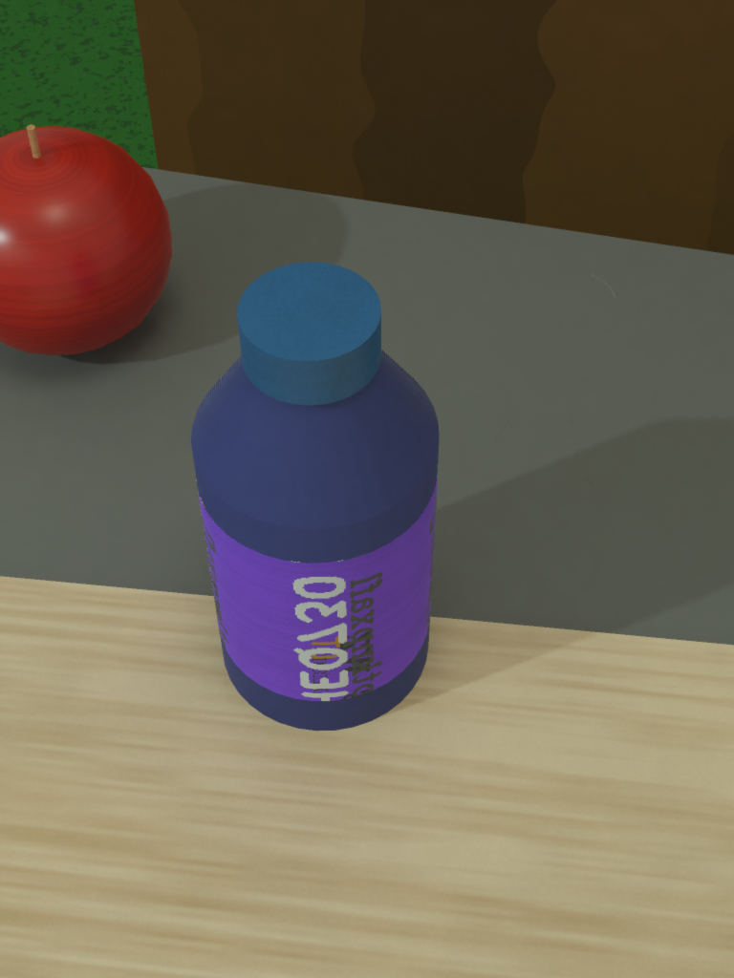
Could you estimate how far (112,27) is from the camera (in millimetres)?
1875

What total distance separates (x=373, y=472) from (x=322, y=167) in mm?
503

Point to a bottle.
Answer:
(318, 503)

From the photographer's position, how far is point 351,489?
1.005 ft

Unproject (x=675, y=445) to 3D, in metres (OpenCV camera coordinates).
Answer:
(0.095, -0.013, 0.441)

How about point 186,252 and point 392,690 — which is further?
point 186,252

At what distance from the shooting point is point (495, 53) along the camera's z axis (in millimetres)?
700

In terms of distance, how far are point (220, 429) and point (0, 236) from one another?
5.62 inches

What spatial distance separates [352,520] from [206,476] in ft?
0.11

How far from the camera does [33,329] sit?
0.43 m

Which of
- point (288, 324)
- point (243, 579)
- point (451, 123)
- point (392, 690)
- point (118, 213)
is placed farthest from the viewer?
point (451, 123)

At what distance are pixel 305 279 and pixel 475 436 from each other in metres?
0.15

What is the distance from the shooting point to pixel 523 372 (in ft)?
1.51

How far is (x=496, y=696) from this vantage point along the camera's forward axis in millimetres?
380

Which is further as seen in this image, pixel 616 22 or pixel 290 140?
pixel 290 140

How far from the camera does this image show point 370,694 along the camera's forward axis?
36.5cm

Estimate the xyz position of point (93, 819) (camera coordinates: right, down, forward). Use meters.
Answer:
(-0.069, 0.083, 0.358)

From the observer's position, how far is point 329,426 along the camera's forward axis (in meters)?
0.30
